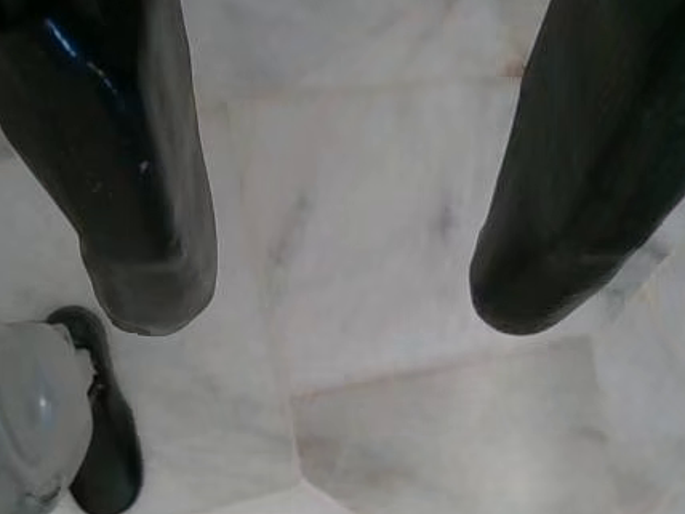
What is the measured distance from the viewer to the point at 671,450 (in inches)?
27.03

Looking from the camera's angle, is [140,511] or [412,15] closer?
[140,511]

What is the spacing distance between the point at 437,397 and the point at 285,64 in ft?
1.233

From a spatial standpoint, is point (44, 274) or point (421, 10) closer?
point (44, 274)

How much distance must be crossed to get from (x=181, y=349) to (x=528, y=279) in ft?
1.766

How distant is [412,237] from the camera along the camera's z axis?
0.665m

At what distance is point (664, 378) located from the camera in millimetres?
702

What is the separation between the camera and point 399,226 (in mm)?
664

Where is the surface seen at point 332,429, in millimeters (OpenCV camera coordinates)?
(-10, 170, 608)

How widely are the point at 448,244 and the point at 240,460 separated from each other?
30.6cm

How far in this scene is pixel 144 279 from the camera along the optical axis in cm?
7.6

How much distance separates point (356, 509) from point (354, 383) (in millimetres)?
123

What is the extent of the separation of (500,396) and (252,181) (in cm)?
33.6

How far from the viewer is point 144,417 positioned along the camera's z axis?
56.9 cm

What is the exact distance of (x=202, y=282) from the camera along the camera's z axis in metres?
0.089

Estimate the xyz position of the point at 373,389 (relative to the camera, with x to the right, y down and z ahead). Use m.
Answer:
(0.031, 0.134, 0.626)

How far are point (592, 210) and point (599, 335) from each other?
2.229 feet

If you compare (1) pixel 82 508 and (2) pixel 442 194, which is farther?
(2) pixel 442 194

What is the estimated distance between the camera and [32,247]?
1.890 feet

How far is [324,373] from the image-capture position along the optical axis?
2.025 ft

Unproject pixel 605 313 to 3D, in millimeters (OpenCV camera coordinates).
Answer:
(285, 62, 704)
